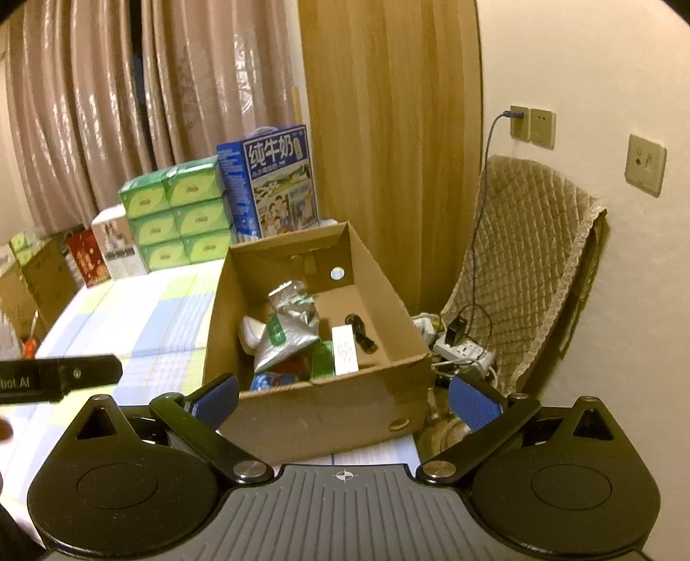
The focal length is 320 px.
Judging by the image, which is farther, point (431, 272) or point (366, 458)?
point (431, 272)

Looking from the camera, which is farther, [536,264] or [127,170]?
[127,170]

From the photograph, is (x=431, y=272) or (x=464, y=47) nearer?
(x=464, y=47)

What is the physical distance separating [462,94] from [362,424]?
2.932ft

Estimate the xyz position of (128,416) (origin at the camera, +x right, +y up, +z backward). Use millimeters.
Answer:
(-60, -33, -72)

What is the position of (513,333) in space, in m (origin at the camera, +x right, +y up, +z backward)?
(0.425, -0.086, -0.726)

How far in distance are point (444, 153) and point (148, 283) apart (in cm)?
89.6

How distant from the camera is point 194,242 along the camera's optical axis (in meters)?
0.740

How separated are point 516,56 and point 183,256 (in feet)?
3.291

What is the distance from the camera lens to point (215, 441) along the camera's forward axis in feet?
0.213

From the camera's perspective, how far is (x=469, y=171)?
0.891 metres

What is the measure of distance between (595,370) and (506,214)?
442 mm

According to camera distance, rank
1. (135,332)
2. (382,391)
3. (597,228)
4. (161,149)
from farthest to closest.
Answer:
(161,149)
(135,332)
(597,228)
(382,391)

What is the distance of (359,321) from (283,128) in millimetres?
528

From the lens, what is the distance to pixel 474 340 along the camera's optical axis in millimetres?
889

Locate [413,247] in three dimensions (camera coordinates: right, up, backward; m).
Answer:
(0.223, 0.164, -1.012)

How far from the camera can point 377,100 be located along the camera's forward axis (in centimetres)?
73.4

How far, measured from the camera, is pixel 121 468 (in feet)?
0.153

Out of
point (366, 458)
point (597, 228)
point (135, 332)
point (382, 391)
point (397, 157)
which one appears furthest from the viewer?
point (397, 157)

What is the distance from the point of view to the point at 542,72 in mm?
493

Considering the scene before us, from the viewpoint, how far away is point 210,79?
4.081 ft

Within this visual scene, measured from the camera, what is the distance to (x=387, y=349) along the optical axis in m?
0.456

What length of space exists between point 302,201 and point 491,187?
1.666 feet
